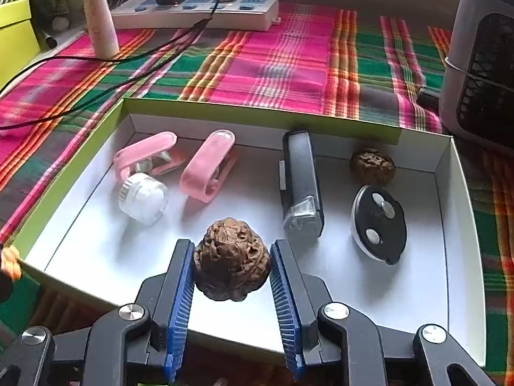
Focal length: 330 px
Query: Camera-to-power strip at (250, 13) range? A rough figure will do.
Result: 15 inches
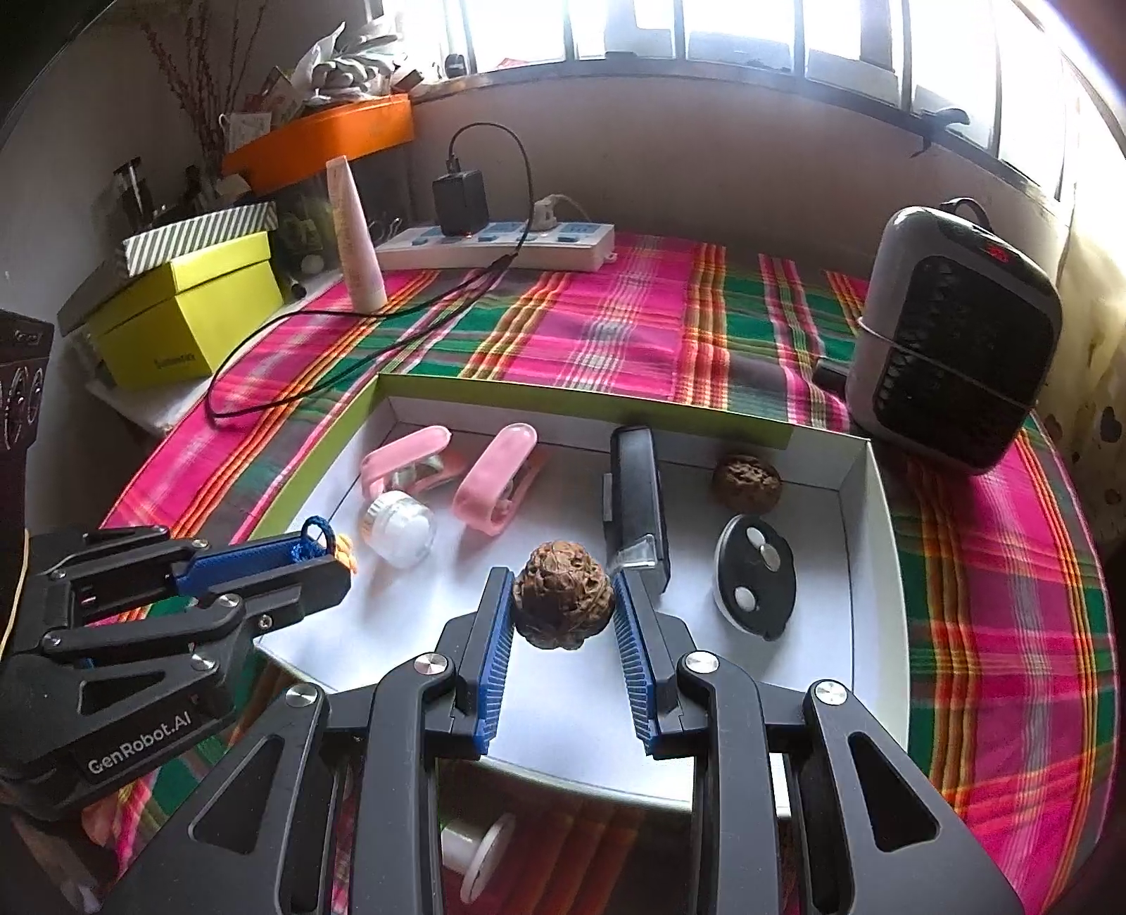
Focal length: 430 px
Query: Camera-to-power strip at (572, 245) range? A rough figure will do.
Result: 13 inches
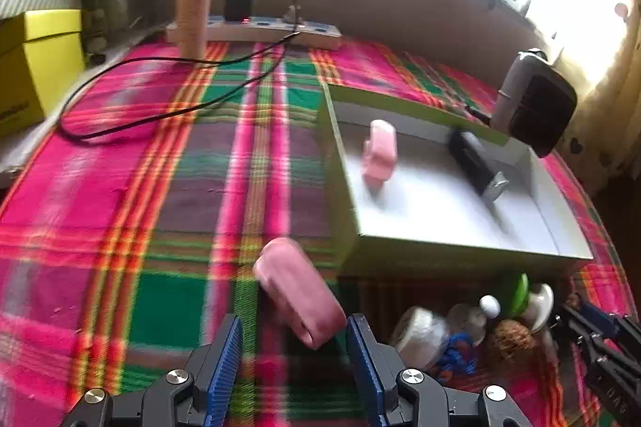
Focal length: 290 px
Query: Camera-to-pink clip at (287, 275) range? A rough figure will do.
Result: 5 inches
